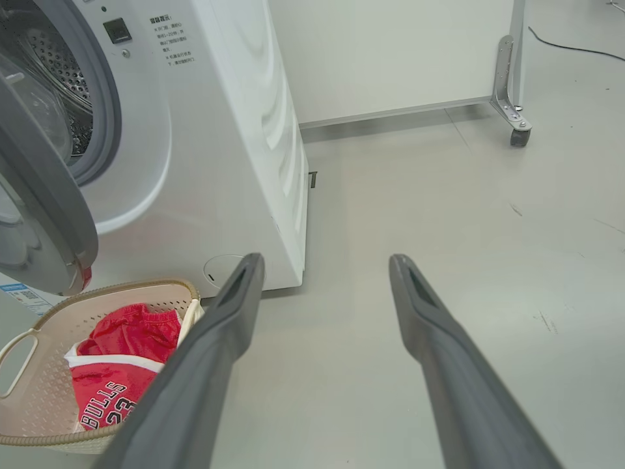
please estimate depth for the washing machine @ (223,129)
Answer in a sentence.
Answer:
The camera's distance to the washing machine @ (223,129) comes out to 36.6 centimeters.
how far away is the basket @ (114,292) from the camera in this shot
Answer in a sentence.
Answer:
In camera coordinates, the basket @ (114,292) has a depth of 50.7 centimeters.
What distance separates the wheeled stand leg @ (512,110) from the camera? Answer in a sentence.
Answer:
In camera coordinates, the wheeled stand leg @ (512,110) has a depth of 83.4 centimeters.
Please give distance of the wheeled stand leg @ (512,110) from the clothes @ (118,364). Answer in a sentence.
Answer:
distance from the wheeled stand leg @ (512,110) to the clothes @ (118,364) is roughly 101.8 centimeters
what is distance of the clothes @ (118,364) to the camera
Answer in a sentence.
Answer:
Seen from the camera, the clothes @ (118,364) lie at a depth of 42.2 centimeters.
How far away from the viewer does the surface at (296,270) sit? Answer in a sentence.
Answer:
The camera's distance to the surface at (296,270) comes out to 56.0 centimeters.
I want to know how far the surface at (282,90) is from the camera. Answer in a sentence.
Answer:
The distance from the camera to the surface at (282,90) is 63.5 centimeters.
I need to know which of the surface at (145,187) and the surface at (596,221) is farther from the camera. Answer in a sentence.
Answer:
Of the surface at (145,187) and the surface at (596,221), the camera is farther from the surface at (596,221).
